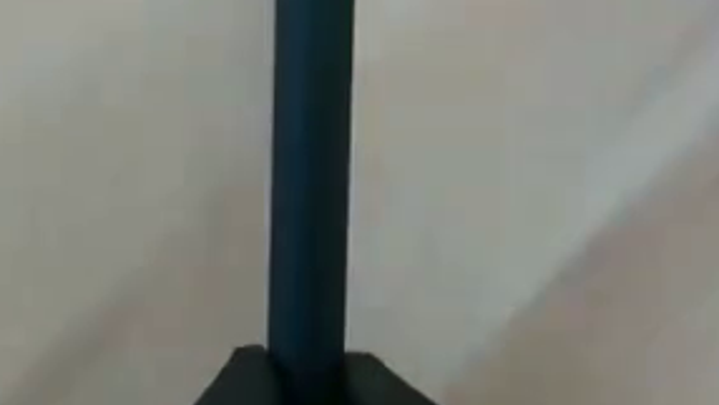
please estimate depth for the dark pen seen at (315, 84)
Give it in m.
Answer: Approximately 0.089 m
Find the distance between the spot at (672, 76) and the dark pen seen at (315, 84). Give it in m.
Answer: Approximately 0.069 m
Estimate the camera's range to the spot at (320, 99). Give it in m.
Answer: Approximately 0.090 m
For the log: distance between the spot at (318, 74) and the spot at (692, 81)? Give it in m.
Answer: Approximately 0.071 m
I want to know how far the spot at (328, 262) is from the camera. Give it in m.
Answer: Approximately 0.092 m
